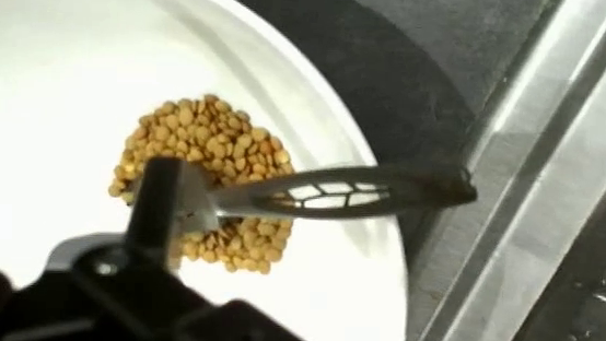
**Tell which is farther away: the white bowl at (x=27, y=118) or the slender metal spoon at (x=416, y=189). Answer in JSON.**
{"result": "white bowl"}

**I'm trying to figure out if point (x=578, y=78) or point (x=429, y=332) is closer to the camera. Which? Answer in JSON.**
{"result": "point (x=578, y=78)"}

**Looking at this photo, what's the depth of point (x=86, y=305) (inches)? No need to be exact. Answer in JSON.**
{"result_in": 4}

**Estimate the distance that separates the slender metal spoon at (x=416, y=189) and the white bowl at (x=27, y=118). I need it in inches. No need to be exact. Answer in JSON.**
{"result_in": 6}

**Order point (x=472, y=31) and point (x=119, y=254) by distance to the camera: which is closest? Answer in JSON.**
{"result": "point (x=119, y=254)"}

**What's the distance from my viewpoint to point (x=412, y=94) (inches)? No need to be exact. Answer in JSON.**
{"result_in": 11}

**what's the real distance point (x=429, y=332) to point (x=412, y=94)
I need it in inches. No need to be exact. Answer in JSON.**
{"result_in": 3}

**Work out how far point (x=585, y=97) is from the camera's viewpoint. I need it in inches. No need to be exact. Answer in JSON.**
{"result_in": 10}

